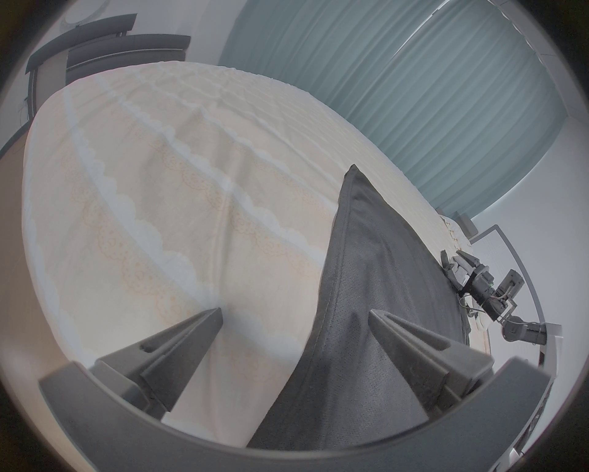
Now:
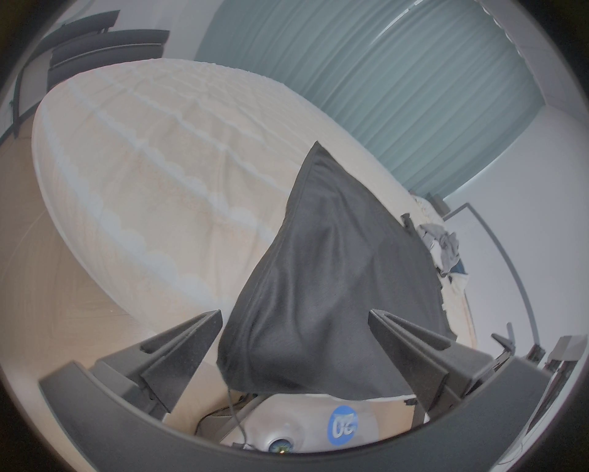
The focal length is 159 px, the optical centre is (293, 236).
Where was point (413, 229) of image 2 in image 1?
[449, 266]
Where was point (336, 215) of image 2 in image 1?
[381, 281]
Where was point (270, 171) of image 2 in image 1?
[296, 221]
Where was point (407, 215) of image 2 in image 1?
[443, 252]
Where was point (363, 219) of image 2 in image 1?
[407, 274]
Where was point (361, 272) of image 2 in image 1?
hidden
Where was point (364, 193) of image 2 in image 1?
[405, 231]
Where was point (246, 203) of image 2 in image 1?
[258, 294]
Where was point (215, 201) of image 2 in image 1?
[207, 299]
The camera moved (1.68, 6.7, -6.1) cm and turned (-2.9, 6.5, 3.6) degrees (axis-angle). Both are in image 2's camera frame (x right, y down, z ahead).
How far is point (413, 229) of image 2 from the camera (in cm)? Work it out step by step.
Same point in image 1: (449, 266)
Lens distortion: too large to triangulate
Depth ≈ 50.6 cm
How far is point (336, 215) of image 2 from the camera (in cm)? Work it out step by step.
Same point in image 1: (381, 281)
Lens distortion: too large to triangulate
Depth ≈ 23.1 cm
